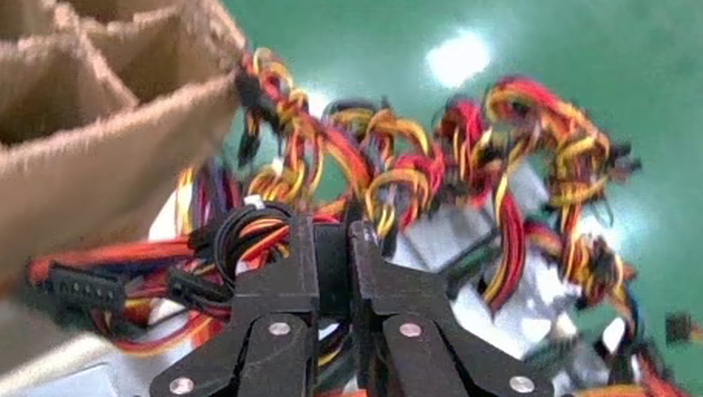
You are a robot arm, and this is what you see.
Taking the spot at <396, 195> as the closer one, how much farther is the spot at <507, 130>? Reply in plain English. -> From the camera, the spot at <507, 130> is more distant than the spot at <396, 195> by 4.7 inches.
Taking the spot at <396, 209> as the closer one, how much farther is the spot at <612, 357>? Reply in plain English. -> From the camera, the spot at <612, 357> is more distant than the spot at <396, 209> by 2.9 inches.
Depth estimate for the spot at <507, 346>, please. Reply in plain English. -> Along the camera's viewing axis, the spot at <507, 346> is 18.8 inches out.
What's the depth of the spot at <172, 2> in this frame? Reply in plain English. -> The distance between the lens and the spot at <172, 2> is 20.0 inches.
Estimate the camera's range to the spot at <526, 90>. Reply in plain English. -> The image puts the spot at <526, 90> at a depth of 21.3 inches.
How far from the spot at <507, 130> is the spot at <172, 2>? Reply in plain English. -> The Euclidean distance from the spot at <172, 2> to the spot at <507, 130> measures 11.0 inches.
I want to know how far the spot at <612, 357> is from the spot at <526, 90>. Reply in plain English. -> Measured point to point, the spot at <612, 357> and the spot at <526, 90> are 8.2 inches apart.
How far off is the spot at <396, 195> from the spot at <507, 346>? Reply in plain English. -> The actual distance between the spot at <507, 346> and the spot at <396, 195> is close to 5.6 inches.
